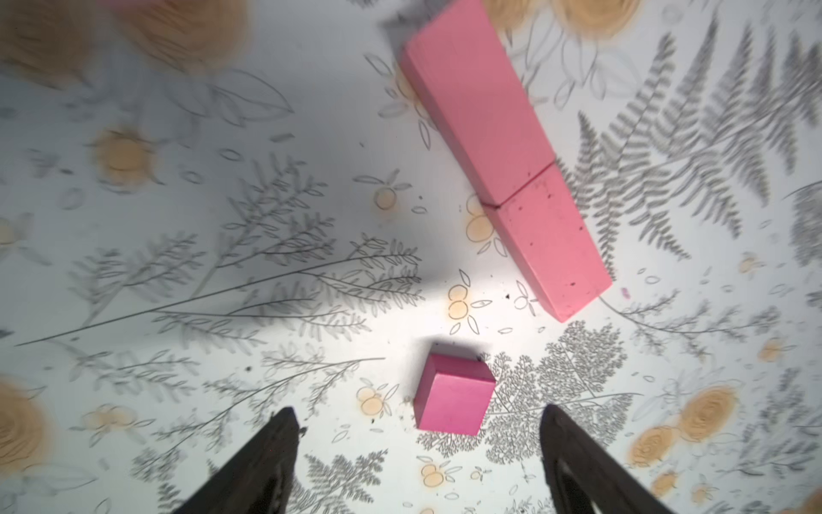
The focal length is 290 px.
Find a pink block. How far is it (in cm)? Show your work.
Location: (455, 389)
Edge pixels: (417, 389), (489, 401)
Size in the image = √((489 − 417)² + (401 − 389)²) = 73 px
True size ≈ 3.4 cm
Depth = focal length × true size ÷ size in the image = 290 × 3.4 ÷ 73 = 13.5 cm
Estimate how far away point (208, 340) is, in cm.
12.0
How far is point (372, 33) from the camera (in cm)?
10.2
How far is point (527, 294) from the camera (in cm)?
14.0
